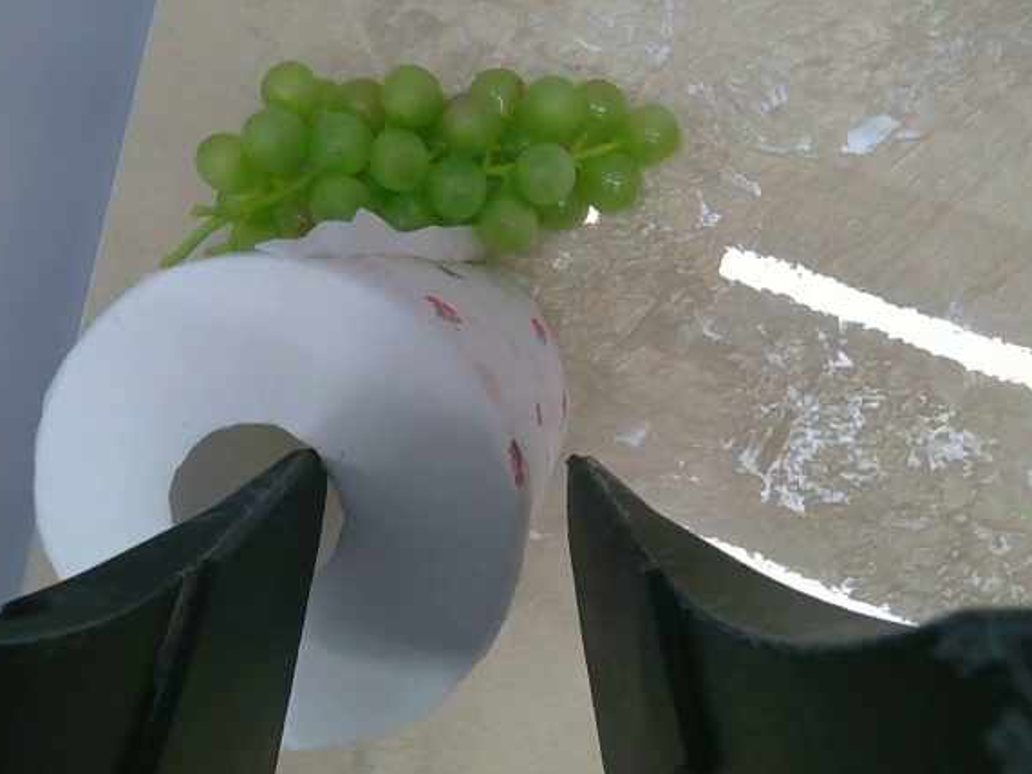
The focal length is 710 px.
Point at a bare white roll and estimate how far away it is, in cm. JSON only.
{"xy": [409, 368], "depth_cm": 13.1}
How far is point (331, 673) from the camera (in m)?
0.15
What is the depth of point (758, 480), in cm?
23.4
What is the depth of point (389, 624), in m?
0.14
